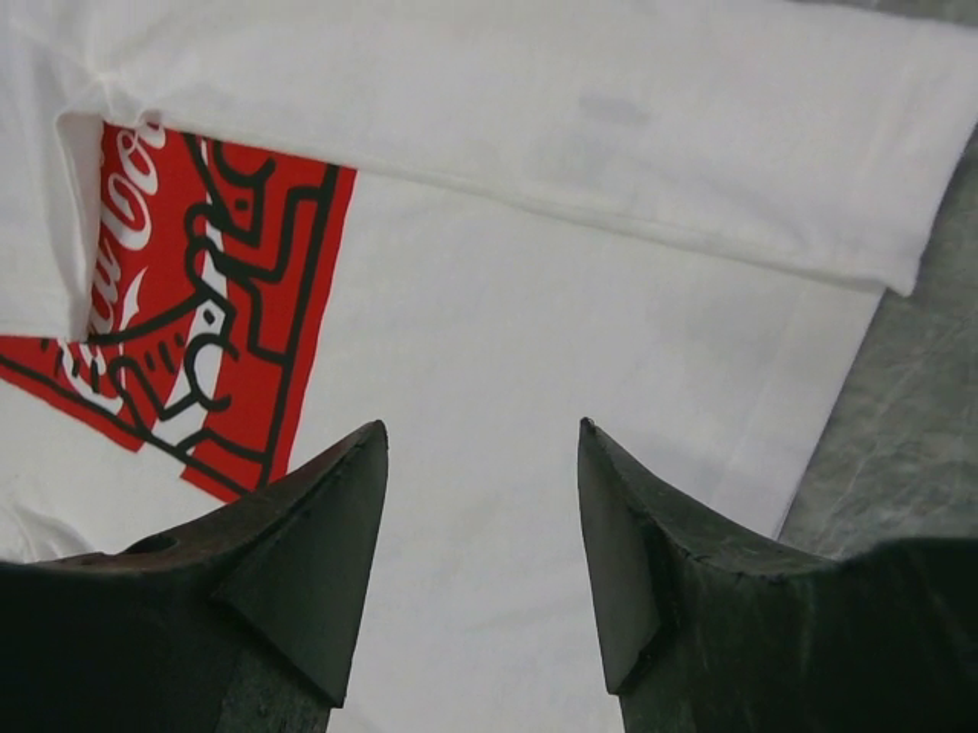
### Along the approach vector, what's the offset from the TCP to the white cloth at <789, 136>?
4.5 in

### Lateral shift needed to align the end effector with the white cloth at <789, 136>?
4.1 in right

